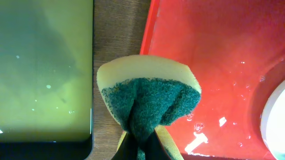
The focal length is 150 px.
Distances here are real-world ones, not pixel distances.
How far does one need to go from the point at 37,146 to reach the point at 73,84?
9.9 cm

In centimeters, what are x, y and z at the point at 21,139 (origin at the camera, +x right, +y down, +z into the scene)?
(-16.8, 8.2, 19.8)

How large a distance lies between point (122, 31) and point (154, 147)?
0.546 ft

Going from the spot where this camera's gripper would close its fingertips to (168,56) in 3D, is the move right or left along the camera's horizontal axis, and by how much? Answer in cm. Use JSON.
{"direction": "right", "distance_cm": 3.7}

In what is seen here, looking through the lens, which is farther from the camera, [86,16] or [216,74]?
[216,74]

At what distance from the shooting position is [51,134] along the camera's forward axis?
0.204 metres

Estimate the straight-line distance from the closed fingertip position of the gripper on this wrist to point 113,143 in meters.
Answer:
0.151

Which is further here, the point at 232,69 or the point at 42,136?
the point at 232,69

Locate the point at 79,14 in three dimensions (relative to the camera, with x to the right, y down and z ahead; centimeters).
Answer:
(-8.0, -8.3, 18.1)

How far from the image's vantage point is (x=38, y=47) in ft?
0.596

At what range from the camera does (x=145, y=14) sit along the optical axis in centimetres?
19.5

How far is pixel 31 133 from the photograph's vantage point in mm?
199

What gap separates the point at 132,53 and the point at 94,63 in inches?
2.12

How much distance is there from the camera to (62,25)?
181 mm

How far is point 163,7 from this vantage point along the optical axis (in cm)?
19.6

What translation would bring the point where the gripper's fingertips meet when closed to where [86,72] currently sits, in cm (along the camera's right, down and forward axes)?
(-7.5, -4.4, 10.0)

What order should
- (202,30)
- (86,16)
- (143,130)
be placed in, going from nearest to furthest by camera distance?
(143,130)
(86,16)
(202,30)

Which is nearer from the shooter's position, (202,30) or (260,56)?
(202,30)

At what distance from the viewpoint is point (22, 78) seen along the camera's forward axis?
0.608 ft

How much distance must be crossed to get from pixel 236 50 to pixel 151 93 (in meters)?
0.216

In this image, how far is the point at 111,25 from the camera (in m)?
0.192

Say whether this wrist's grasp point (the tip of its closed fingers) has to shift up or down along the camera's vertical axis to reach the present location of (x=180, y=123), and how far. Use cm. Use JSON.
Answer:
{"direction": "down", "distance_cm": 3.6}

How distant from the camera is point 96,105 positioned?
0.684ft

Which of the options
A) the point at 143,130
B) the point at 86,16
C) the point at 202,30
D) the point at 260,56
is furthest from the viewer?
the point at 260,56

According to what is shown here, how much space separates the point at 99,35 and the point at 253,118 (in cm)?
28.9

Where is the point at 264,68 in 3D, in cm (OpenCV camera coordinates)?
(20.2, -2.0, 23.6)

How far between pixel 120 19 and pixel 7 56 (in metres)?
0.150
